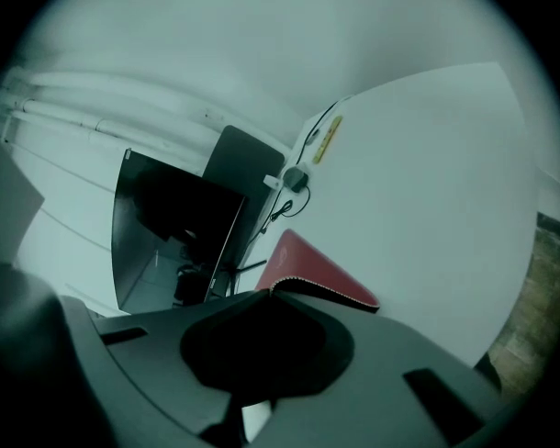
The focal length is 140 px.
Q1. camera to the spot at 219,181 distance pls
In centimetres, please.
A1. 42.9 cm

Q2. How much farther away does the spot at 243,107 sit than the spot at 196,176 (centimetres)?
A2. 15.2 cm

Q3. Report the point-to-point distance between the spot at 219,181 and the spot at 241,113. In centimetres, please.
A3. 31.2 cm

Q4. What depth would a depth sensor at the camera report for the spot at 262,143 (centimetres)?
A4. 44.6 cm

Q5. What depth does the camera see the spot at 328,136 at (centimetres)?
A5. 33.0 cm

